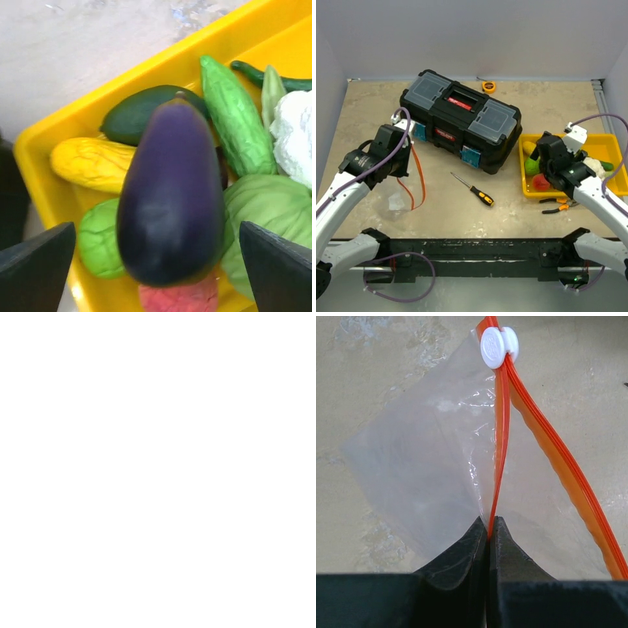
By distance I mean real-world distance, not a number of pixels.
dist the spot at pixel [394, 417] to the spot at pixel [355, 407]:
4.7 centimetres
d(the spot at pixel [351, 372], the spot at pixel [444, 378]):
10.5 centimetres
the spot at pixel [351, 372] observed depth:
32.5 centimetres
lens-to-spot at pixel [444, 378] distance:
30.4 centimetres
